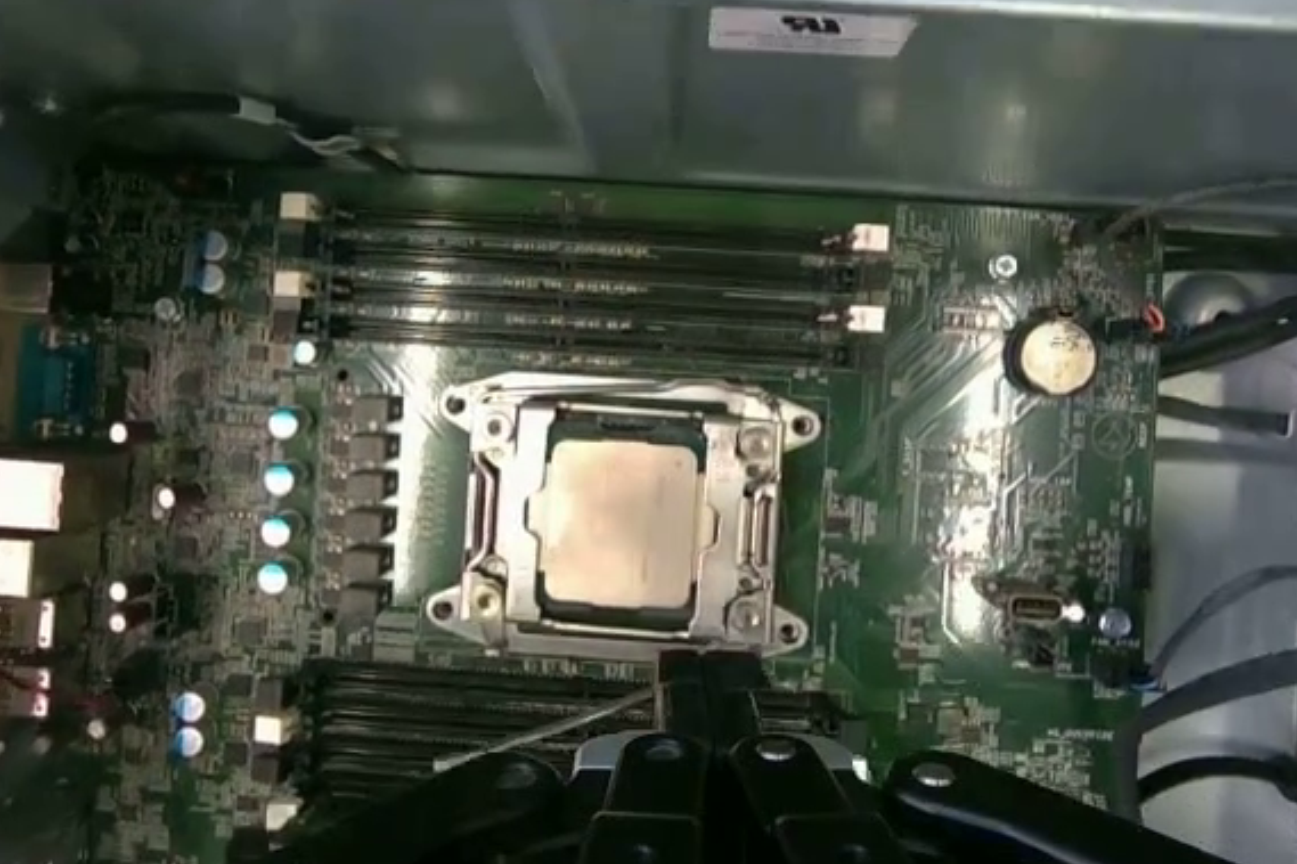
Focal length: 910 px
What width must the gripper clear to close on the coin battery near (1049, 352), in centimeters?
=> 2.4 cm.
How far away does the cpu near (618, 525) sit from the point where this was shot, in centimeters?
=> 24.0 cm.
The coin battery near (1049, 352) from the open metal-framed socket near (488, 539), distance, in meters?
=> 0.159 m.
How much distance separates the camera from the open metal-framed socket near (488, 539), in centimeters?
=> 24.3 cm.
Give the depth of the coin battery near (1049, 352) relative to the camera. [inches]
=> 9.5 in.
